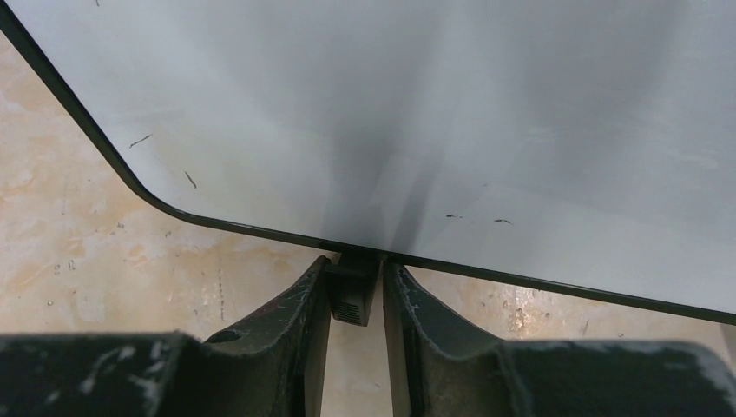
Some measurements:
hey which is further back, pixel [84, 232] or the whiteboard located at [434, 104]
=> pixel [84, 232]
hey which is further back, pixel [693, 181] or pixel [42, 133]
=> pixel [42, 133]
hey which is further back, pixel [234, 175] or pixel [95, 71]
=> pixel [234, 175]
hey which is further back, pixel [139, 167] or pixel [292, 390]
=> pixel [139, 167]
